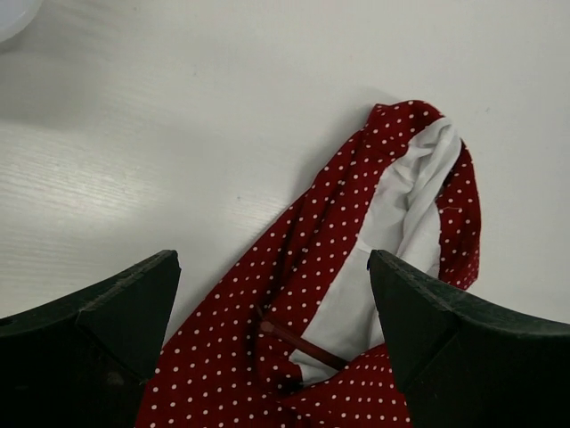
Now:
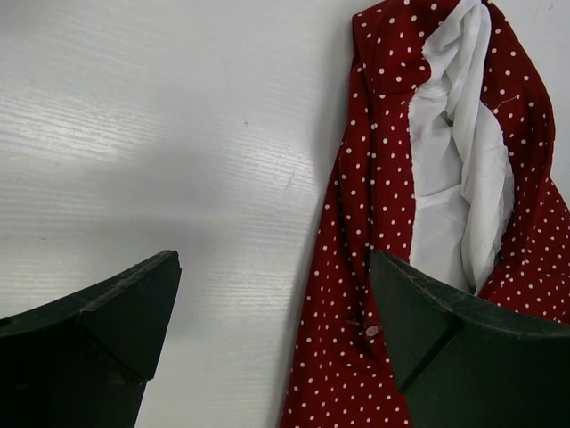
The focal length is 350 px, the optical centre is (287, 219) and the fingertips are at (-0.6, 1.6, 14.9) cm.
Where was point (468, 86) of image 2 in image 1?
[429, 185]
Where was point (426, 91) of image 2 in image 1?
[399, 166]
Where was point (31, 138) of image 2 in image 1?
[74, 207]
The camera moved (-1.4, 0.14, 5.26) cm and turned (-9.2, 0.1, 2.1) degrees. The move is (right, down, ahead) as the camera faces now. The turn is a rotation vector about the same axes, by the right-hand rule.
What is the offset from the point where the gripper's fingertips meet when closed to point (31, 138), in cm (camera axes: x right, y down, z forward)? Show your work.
In image 1: (74, 207)
Lens distortion: small
Without the rotation = (74, 207) rotated by (9.2, -0.1, -2.1) degrees = (68, 158)
Parallax in x = 68 − 31 = 37 px
Pixels from centre = 68 − 287 = -219 px
Depth = (focal length × move right − pixels from centre × move ahead) / parallax = (350 × (-1.4) − (-219) × 5.26) / 37 = (-490 − (-1151.94)) / 37 = 661.94 / 37 = 17.9 cm
Right of the camera ≈ -13.3 cm
Down from the camera ≈ -4.1 cm
Offset = (right, down, depth) − fingertips = (-13.3, -4.1, 17.9) − (-0.6, 1.6, 14.9) = (-12.7, -5.7, 3.0) cm
Would closing now pinch that exact spot? no
